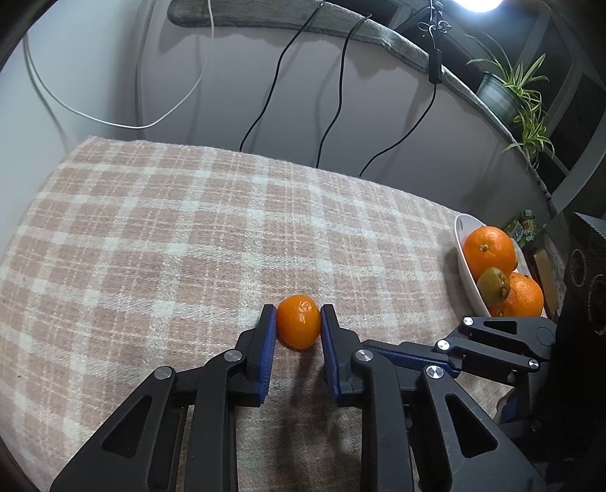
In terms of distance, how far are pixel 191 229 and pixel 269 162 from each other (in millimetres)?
103

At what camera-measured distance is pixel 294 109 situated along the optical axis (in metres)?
0.335

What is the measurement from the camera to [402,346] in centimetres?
10.8

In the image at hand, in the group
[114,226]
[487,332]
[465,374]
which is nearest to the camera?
[487,332]

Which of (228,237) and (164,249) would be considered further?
(228,237)

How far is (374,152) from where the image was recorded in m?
0.418

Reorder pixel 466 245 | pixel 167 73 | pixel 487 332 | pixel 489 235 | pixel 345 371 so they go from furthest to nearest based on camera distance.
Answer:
1. pixel 167 73
2. pixel 466 245
3. pixel 489 235
4. pixel 487 332
5. pixel 345 371

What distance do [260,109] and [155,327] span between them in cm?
35.5

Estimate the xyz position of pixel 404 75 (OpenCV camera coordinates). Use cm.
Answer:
(17.8, -29.5, 27.7)

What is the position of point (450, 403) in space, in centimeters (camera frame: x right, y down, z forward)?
(5.0, 5.1, 5.2)

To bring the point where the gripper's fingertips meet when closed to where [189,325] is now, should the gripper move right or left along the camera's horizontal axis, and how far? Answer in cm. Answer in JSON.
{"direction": "left", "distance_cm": 5.7}

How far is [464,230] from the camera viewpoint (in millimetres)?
229

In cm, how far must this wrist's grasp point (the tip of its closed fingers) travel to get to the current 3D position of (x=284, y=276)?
2.5

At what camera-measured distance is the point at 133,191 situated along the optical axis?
0.458ft

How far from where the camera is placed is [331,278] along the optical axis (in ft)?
0.510

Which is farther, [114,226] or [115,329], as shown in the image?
[114,226]

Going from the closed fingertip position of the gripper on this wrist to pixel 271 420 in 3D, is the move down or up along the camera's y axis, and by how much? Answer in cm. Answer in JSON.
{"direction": "down", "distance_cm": 5.0}

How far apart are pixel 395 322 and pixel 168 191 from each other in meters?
0.193

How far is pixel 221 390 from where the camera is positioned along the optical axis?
0.201 feet

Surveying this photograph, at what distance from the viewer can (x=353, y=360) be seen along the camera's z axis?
7.7 cm

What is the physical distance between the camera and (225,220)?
0.153 metres

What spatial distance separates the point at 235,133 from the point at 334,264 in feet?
1.045

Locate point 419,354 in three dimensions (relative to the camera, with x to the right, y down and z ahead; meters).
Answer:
(0.062, 0.053, 0.100)

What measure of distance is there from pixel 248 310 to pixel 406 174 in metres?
0.481

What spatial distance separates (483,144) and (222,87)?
565mm

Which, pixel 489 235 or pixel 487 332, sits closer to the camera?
pixel 487 332

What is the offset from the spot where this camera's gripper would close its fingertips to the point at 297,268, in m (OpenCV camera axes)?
(0.000, -0.024, 0.020)
